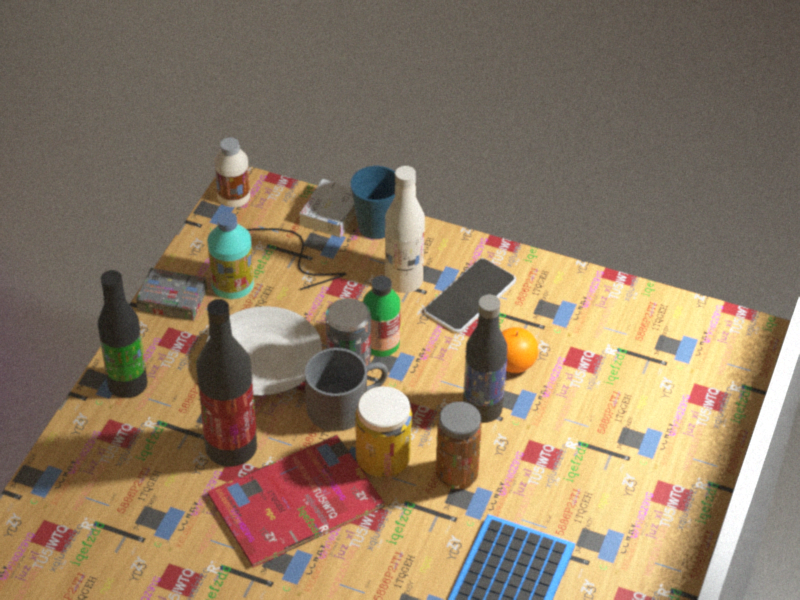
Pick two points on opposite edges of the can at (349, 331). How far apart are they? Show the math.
Actual span ≈ 6.4 cm
Edge pixels: (326, 331), (370, 331)
Span in pixels = 370 − 326 = 44 px
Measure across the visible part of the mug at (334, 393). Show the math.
Actual span ≈ 12.0 cm
Edge pixels: (319, 426), (355, 353)
Span in pixels = √((355 − 319)² + (426 − 353)²) = 81 px
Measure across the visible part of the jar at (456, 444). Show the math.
Actual span ≈ 6.0 cm
Edge pixels: (436, 444), (479, 446)
Span in pixels = √((479 − 436)² + (446 − 444)²) = 43 px
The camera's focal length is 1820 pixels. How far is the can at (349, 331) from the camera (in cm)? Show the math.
Depth = focal length × actual span ÷ span in pixels = 1820 × 6.4 ÷ 44 = 264.7 cm
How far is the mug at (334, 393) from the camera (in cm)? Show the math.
Depth = focal length × actual span ÷ span in pixels = 1820 × 12.0 ÷ 81 = 269.6 cm
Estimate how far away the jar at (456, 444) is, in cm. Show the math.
Depth = focal length × actual span ÷ span in pixels = 1820 × 6.0 ÷ 43 = 254.0 cm
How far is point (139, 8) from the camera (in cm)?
437.4
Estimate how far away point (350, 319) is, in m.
2.652
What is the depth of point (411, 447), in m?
2.648
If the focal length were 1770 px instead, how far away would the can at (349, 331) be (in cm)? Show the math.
Depth = focal length × actual span ÷ span in pixels = 1770 × 6.4 ÷ 44 = 257.5 cm
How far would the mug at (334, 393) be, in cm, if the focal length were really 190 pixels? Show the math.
Depth = focal length × actual span ÷ span in pixels = 190 × 12.0 ÷ 81 = 28.1 cm
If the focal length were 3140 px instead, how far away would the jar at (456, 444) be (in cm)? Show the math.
Depth = focal length × actual span ÷ span in pixels = 3140 × 6.0 ÷ 43 = 438.1 cm
